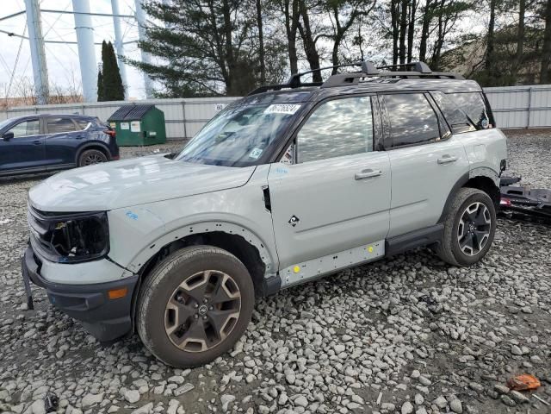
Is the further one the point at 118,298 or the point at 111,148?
the point at 111,148

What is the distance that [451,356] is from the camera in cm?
291

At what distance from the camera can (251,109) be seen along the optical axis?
376 centimetres

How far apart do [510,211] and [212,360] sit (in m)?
4.58

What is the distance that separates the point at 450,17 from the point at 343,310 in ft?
73.1

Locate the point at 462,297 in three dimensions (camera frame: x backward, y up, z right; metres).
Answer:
(-3.75, -0.77, 1.61)

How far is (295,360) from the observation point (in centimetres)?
292

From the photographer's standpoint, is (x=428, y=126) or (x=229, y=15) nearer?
(x=428, y=126)

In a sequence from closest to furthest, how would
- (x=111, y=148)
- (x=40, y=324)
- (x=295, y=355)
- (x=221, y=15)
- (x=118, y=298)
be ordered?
(x=118, y=298)
(x=295, y=355)
(x=40, y=324)
(x=111, y=148)
(x=221, y=15)

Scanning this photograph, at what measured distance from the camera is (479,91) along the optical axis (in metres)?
4.47

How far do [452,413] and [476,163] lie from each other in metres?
2.54

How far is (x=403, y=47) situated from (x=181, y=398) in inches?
983

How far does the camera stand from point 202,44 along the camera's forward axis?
23.7 m

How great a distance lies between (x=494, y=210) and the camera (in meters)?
4.43

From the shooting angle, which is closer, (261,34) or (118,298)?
(118,298)

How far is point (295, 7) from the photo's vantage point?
22.2m

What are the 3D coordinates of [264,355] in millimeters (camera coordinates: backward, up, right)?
(-2992, -1017, -74)

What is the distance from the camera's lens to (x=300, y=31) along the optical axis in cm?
2450

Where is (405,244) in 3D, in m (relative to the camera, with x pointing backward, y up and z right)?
(-3.80, -0.33, 1.13)

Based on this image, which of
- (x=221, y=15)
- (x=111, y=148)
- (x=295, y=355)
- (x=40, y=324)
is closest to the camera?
(x=295, y=355)

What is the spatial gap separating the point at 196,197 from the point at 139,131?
16.2m

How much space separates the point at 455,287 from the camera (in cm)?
395

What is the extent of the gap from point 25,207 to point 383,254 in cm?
673
